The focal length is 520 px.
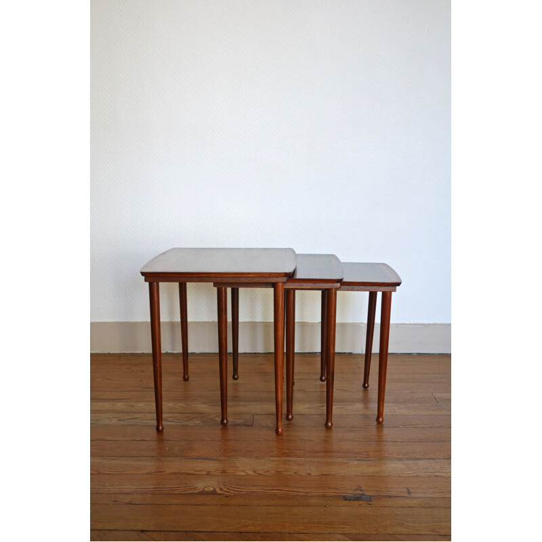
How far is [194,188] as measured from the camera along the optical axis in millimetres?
2525

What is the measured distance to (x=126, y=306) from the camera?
2621 millimetres

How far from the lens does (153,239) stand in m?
2.57

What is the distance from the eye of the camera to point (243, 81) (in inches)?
96.0

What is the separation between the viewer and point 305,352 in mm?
2631

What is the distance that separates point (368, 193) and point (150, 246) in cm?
111

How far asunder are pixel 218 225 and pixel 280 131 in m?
0.54

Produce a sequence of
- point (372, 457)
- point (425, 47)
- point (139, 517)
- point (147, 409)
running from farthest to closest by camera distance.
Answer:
point (425, 47) → point (147, 409) → point (372, 457) → point (139, 517)

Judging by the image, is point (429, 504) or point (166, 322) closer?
point (429, 504)

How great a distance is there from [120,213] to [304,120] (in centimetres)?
100

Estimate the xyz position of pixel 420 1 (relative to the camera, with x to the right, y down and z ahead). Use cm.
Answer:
(69, -124, 238)

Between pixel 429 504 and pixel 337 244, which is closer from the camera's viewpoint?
pixel 429 504

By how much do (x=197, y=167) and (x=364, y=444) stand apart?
4.91 ft

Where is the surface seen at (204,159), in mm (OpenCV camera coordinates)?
(-319, -539, 2502)

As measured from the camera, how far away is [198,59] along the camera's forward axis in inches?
95.6

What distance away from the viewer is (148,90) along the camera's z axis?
246cm

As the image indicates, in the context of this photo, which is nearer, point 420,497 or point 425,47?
point 420,497

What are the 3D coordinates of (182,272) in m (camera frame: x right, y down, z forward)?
(-0.29, 0.01, 1.69)

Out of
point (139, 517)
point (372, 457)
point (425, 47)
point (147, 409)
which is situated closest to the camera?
point (139, 517)

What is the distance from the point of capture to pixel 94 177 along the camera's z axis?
254cm

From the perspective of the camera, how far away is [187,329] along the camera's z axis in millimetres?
2383

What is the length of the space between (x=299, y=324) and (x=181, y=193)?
875 mm

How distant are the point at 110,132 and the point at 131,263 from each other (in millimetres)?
645
